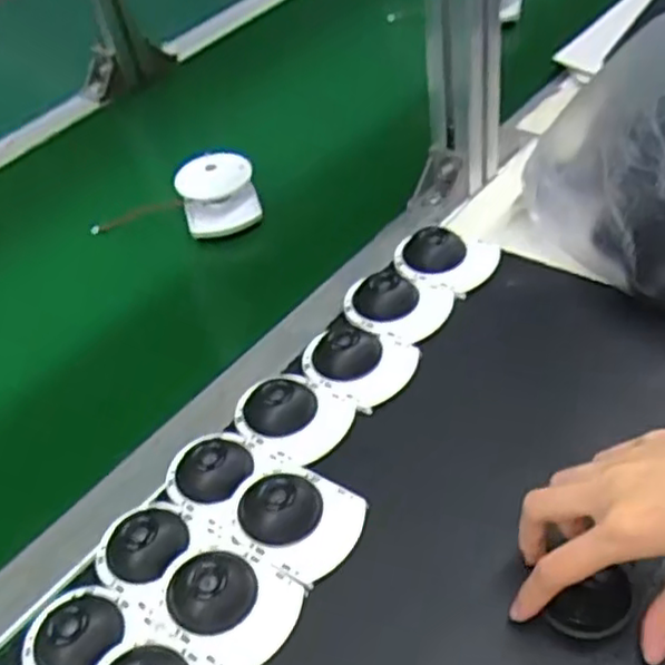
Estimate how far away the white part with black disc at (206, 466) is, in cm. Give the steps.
Edges: (171, 469), (255, 469)
Real span ≈ 5.1 cm
Apparent span = 255 − 171 = 84 px
Focal length ≈ 750 px
Depth = focal length × real span / apparent span = 750 × 5.1 / 84 = 45.5 cm
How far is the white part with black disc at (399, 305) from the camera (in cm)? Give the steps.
Edges: (350, 288), (443, 326)
Real span ≈ 7.1 cm
Apparent span = √((443 − 350)² + (326 − 288)²) = 100 px
Depth = focal length × real span / apparent span = 750 × 7.1 / 100 = 53.2 cm
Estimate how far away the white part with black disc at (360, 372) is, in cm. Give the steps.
Edges: (316, 337), (405, 388)
Real span ≈ 6.8 cm
Apparent span = √((405 − 316)² + (388 − 337)²) = 103 px
Depth = focal length × real span / apparent span = 750 × 6.8 / 103 = 49.5 cm
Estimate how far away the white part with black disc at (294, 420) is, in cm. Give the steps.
Edges: (243, 395), (341, 441)
Real span ≈ 6.9 cm
Apparent span = √((341 − 243)² + (441 − 395)²) = 108 px
Depth = focal length × real span / apparent span = 750 × 6.9 / 108 = 47.9 cm
